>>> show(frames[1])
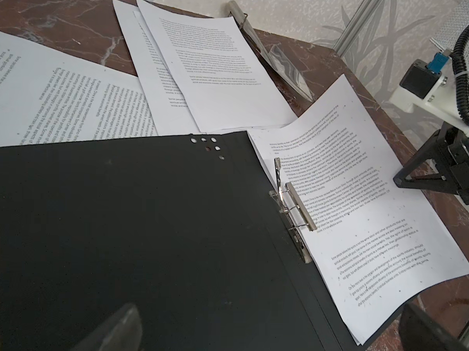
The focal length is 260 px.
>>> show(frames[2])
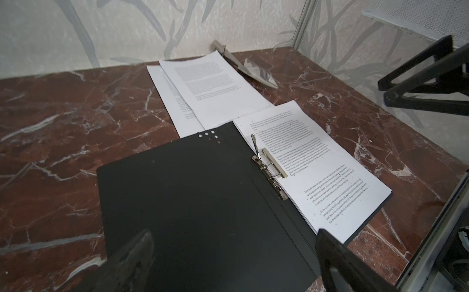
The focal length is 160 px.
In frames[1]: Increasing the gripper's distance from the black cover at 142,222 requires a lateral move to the right.
